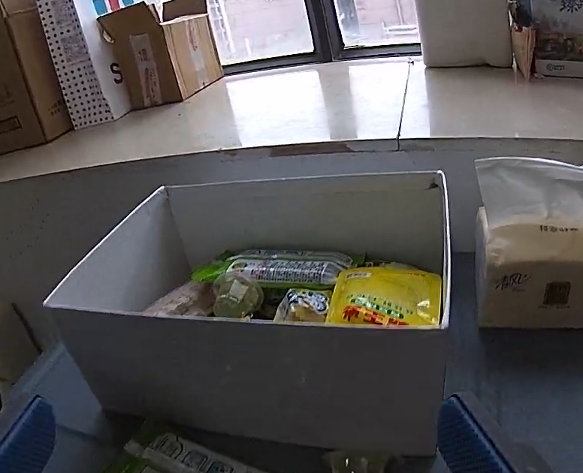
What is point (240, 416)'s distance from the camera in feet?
1.02

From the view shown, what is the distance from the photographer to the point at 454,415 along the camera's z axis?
0.10 metres

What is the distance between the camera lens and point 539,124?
44.8 cm

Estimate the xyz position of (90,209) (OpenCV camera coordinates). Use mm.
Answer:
(-288, -42, 623)

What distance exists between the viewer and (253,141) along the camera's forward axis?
52.9cm

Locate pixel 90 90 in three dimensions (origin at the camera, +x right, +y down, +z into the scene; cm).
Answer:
(-39.6, -30.1, 83.5)

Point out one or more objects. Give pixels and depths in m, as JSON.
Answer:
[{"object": "jelly cup", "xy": [239, 292], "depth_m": 0.403}, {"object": "paper bag", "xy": [92, 16], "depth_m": 0.778}, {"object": "tissue pack", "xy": [551, 264], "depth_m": 0.330}, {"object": "white box", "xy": [460, 16], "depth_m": 0.683}, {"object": "windowsill", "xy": [400, 114], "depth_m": 0.533}, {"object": "yellow pouch", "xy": [389, 298], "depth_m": 0.330}]

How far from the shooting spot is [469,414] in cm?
9.5

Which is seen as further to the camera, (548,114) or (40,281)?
(40,281)

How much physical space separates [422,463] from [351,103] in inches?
18.53

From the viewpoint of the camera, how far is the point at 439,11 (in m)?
0.69

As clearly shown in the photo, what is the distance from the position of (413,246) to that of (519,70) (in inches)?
18.30

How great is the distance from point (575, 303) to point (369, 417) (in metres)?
0.21

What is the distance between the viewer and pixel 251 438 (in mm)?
322

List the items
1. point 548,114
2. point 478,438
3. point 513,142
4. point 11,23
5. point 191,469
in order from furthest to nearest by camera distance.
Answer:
point 11,23 > point 548,114 > point 513,142 > point 191,469 > point 478,438

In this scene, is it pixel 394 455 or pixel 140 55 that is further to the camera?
pixel 140 55

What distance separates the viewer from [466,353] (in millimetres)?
360

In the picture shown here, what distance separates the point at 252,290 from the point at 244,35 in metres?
0.81
